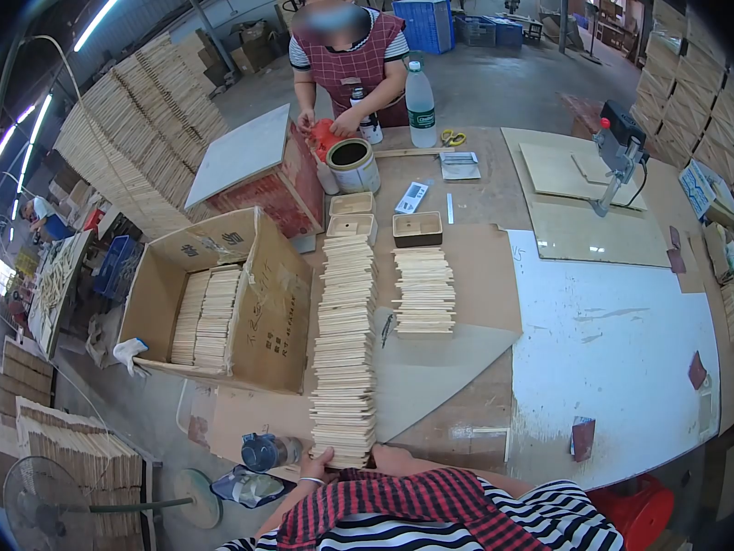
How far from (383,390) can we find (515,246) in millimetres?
498

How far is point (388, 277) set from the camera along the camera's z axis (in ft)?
2.364

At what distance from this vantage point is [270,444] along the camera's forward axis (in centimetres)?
45.8

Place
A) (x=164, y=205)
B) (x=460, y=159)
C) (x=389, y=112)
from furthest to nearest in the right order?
(x=164, y=205) → (x=389, y=112) → (x=460, y=159)

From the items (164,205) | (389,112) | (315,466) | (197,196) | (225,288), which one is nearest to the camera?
(315,466)

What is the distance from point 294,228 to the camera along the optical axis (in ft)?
2.630

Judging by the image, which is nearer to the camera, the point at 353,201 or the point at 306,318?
the point at 306,318

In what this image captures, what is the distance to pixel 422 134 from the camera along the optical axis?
0.905 metres

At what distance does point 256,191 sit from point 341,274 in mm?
302

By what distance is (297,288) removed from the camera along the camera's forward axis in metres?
0.671

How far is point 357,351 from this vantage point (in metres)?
0.585

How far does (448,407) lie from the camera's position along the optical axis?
54.9 cm

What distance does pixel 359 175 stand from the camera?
747 mm

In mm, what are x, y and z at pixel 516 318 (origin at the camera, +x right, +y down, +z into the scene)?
(355, 98, 595)

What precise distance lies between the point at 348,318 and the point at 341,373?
0.413 feet

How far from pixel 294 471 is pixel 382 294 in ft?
1.649

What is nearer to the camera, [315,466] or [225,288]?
[315,466]

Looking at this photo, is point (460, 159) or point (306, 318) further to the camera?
point (460, 159)

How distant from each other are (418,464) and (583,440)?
40.5cm

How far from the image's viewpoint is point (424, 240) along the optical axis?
0.733 meters

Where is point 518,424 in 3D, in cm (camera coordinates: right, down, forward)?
(33.3, 31.9, 48.8)

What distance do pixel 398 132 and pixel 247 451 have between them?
1.083 metres

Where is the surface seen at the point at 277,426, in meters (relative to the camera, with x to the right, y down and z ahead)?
(-0.225, 0.378, 0.615)
